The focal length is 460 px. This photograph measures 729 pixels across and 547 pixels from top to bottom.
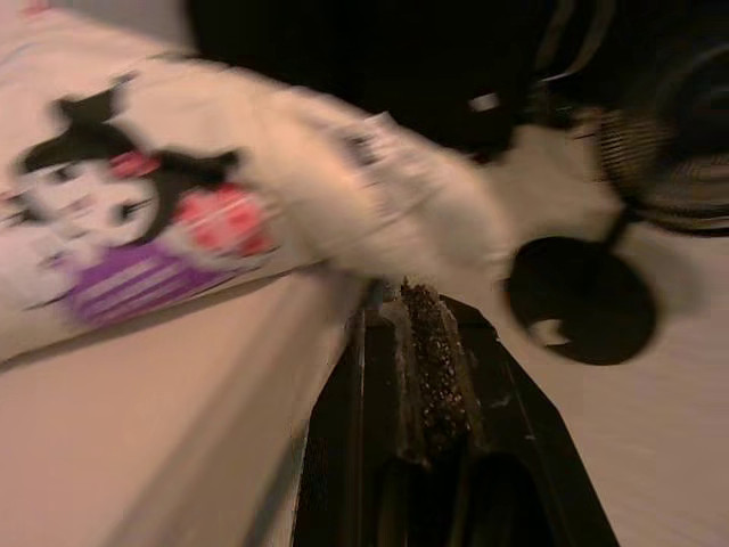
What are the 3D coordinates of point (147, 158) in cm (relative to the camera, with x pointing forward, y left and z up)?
(42.6, 20.6, 10.1)

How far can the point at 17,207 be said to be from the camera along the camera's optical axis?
1.308 feet

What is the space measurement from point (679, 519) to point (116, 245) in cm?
95.4

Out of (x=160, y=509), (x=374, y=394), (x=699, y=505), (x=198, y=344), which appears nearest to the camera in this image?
(x=374, y=394)

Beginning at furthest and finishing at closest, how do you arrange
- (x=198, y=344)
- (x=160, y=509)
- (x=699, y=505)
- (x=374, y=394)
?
1. (x=699, y=505)
2. (x=198, y=344)
3. (x=160, y=509)
4. (x=374, y=394)

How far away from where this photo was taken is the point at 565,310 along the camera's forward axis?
91.4 cm

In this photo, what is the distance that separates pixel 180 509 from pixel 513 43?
99.9 centimetres

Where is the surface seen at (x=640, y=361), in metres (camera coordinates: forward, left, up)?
(0.859, -0.511, -0.178)

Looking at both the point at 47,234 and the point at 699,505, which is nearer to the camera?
the point at 47,234

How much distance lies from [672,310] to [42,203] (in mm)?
1040

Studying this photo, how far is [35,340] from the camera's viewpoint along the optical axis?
407 millimetres

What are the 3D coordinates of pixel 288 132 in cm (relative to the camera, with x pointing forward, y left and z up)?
(43.9, 7.6, 12.9)

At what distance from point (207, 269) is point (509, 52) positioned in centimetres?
84.7

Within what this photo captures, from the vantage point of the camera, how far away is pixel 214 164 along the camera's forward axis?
0.427 m

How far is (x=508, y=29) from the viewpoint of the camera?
93.4cm

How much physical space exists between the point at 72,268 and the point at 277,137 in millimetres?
213

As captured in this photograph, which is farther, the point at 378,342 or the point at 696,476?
the point at 696,476

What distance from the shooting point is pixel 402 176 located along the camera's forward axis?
46.7 cm

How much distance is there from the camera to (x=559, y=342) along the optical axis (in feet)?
2.895

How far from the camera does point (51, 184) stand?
411 millimetres

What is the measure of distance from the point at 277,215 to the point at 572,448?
403 millimetres

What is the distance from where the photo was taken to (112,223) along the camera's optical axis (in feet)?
1.317
